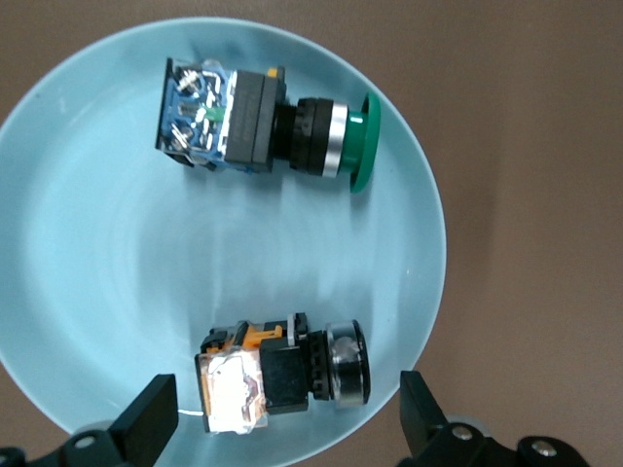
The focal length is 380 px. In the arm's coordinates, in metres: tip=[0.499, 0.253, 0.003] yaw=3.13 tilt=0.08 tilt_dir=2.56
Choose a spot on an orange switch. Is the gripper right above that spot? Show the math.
Orange switch: at (282, 375)
Where the gripper would land: (290, 380)
Error right in the picture ≈ -0.003 m
Error up in the picture ≈ 0.011 m
Picture right, in the arm's axes = (cos(yaw), sin(yaw)) = (cos(3.13), sin(3.13)) = (-1.000, 0.012)
Picture up, in the arm's axes = (-sin(yaw), cos(yaw)) = (-0.012, -1.000)
Move = error right · picture right + error up · picture up = -0.003 · (-1.000, 0.012) + 0.011 · (-0.012, -1.000) = (0.003, -0.011) m
Target = tip + move = (0.499, 0.253) + (0.003, -0.011) = (0.502, 0.242) m
Distance to move = √(0.003² + (-0.011)²) = 0.011 m
Lined up (within 0.02 m)? 0.011 < 0.02, so yes
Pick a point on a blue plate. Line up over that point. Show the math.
Blue plate: at (88, 291)
Where the gripper would land: (290, 380)
Error right in the picture ≈ -0.087 m
Error up in the picture ≈ 0.040 m
Picture right, in the arm's axes = (cos(yaw), sin(yaw)) = (cos(3.13), sin(3.13)) = (-1.000, 0.012)
Picture up, in the arm's axes = (-sin(yaw), cos(yaw)) = (-0.012, -1.000)
Move = error right · picture right + error up · picture up = -0.087 · (-1.000, 0.012) + 0.040 · (-0.012, -1.000) = (0.087, -0.041) m
Target = tip + move = (0.499, 0.253) + (0.087, -0.041) = (0.586, 0.212) m
Distance to move = √(0.087² + (-0.041)²) = 0.096 m
Lined up already (within 0.02 m)? 0.096 ≥ 0.02, so no
